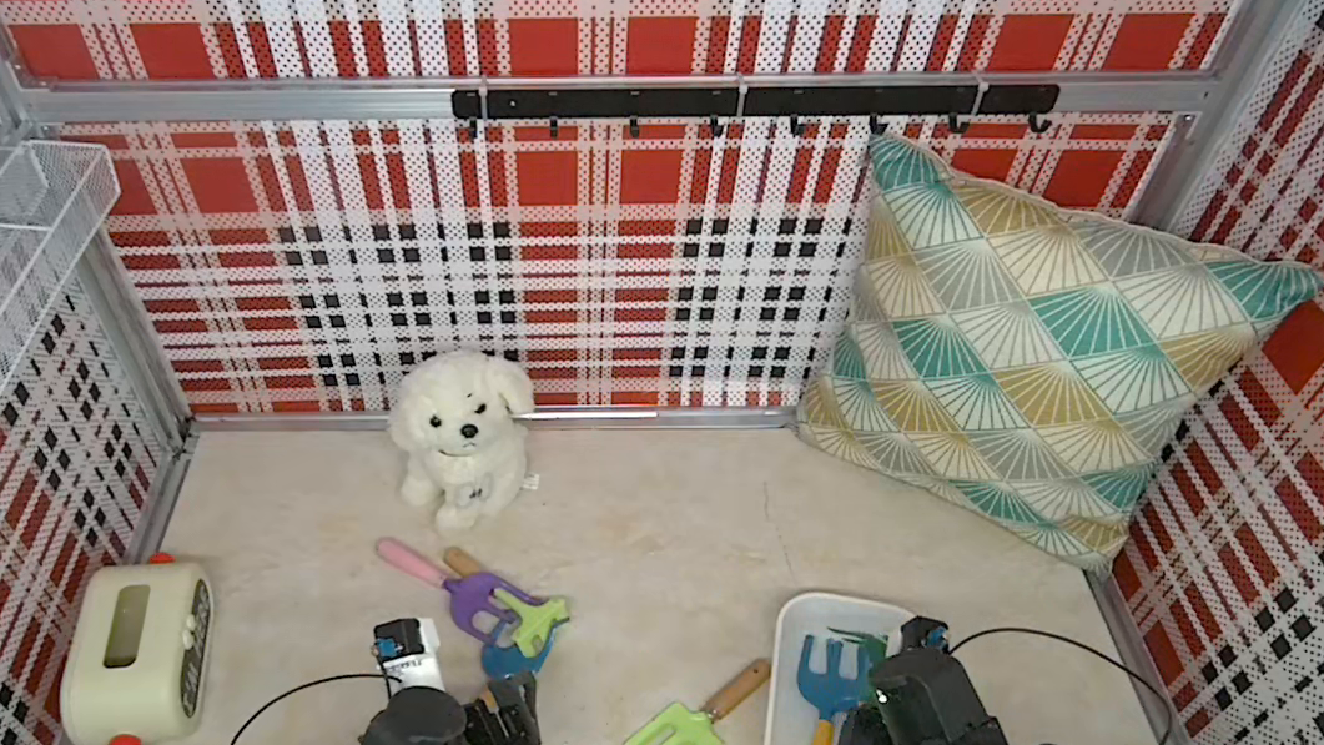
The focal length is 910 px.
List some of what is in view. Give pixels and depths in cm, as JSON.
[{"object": "purple rake pink handle", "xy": [478, 608], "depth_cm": 102.8}, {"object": "teal yellow patterned pillow", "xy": [1011, 363], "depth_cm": 93.7}, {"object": "white plush dog toy", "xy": [457, 418], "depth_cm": 99.0}]
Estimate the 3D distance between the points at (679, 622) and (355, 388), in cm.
56.1
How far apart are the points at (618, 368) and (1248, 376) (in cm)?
70.3
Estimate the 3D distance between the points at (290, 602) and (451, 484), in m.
0.229
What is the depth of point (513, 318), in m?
1.184
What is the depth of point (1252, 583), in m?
0.902
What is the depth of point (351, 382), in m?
1.262
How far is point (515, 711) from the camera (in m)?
0.745
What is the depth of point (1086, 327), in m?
0.887
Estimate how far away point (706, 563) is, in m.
1.100
